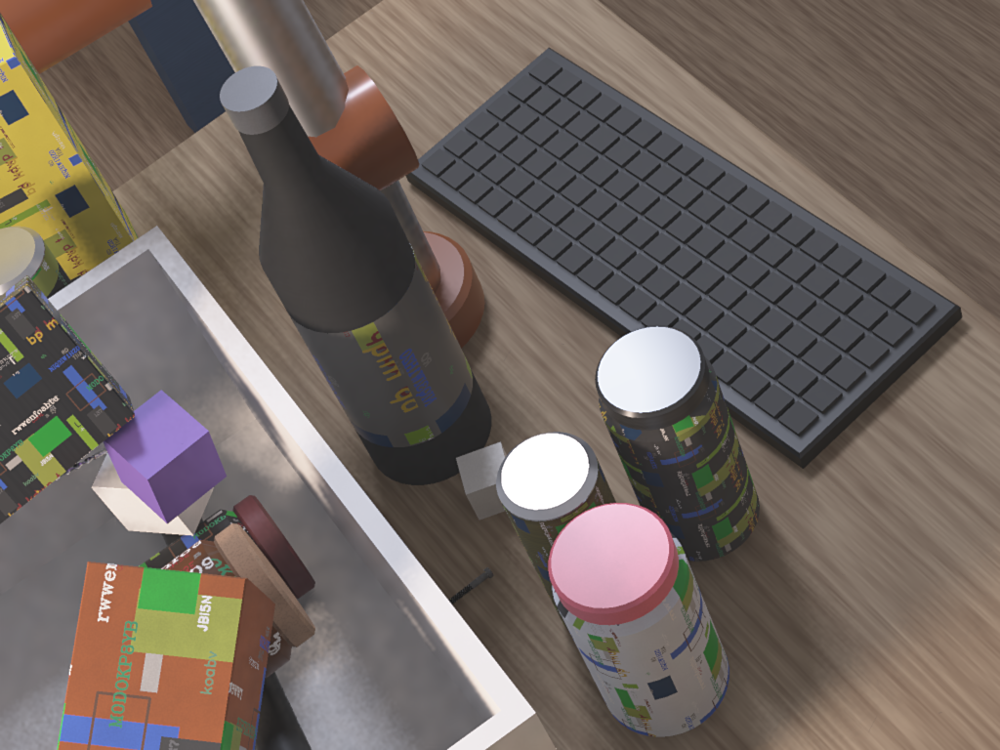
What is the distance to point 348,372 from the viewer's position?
1243 millimetres

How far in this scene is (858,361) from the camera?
1.276 meters

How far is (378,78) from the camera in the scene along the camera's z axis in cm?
154.1

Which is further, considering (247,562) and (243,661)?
(247,562)

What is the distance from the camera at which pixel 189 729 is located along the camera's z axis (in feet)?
3.360

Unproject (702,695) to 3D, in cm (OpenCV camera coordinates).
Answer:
(10.4, 16.4, 116.5)

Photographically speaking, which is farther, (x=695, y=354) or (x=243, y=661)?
(x=695, y=354)

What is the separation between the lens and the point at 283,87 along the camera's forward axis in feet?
4.054

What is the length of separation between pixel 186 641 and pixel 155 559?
0.235m

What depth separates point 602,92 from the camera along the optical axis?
1.455 meters

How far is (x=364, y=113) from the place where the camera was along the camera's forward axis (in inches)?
49.33

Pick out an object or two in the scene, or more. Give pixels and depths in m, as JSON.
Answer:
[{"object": "cube", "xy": [165, 457], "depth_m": 1.191}]

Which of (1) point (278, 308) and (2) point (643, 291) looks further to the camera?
(1) point (278, 308)

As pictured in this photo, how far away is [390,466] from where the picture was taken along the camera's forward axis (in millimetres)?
1321

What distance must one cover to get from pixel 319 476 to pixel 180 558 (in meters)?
0.083

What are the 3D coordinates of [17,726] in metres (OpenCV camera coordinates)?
(-0.276, 0.201, 1.304)

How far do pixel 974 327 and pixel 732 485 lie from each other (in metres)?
0.188

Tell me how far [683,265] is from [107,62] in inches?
69.50
